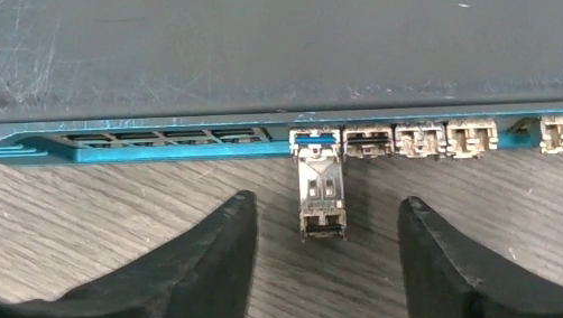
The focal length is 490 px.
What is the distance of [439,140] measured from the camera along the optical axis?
12.8 cm

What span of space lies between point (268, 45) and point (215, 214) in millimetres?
46

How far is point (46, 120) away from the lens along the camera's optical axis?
0.13 m

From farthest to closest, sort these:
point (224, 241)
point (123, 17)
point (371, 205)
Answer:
point (371, 205), point (123, 17), point (224, 241)

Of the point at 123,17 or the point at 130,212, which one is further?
the point at 130,212

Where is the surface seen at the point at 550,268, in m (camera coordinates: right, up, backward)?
(0.087, -0.035, -0.148)

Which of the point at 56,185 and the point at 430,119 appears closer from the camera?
the point at 430,119

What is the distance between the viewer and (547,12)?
118 millimetres

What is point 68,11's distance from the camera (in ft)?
0.44

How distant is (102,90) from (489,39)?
0.10 meters

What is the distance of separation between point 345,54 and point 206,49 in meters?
0.04

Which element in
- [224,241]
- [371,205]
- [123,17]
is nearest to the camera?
[224,241]

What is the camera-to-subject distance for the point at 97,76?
0.429ft

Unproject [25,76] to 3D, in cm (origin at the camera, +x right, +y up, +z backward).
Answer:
(-6.6, 2.2, -13.3)

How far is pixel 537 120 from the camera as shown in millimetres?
126

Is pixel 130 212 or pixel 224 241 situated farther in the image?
pixel 130 212

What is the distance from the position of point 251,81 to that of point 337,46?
0.02 metres

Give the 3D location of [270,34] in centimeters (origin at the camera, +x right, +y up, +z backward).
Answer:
(-0.2, 3.3, -12.7)

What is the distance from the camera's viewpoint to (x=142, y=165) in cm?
17.1

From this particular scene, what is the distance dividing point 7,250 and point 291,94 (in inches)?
4.52

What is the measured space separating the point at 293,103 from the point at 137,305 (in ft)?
0.23

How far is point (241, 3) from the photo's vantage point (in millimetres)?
129

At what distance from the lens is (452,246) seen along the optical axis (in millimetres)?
97
